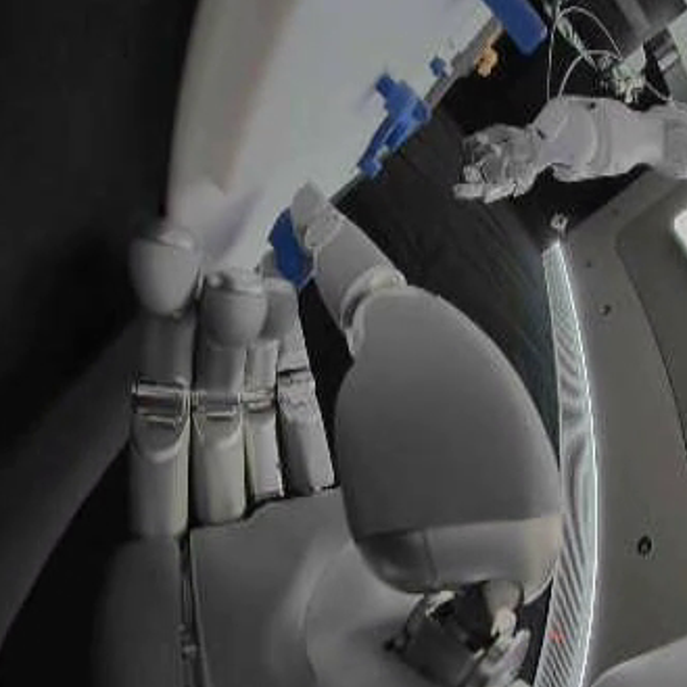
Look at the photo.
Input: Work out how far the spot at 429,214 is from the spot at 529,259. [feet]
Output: 4.4
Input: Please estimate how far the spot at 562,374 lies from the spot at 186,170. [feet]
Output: 7.6
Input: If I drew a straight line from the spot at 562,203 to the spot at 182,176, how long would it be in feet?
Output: 10.3
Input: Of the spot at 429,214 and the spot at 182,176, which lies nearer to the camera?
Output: spot at 182,176
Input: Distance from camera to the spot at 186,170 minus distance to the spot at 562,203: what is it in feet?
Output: -6.7
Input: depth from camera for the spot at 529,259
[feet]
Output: 6.6
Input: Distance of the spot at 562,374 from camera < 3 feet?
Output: Nope.
